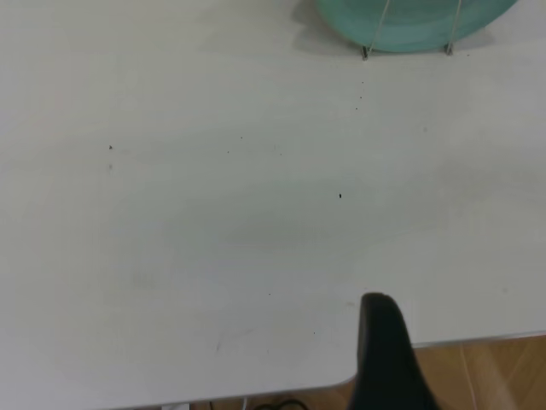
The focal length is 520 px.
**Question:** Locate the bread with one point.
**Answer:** not in the image

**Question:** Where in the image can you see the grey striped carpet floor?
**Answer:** no grey striped carpet floor in view

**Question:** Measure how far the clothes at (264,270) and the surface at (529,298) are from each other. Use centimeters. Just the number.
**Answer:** not visible

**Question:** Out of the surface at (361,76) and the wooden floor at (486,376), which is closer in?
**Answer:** wooden floor at (486,376)

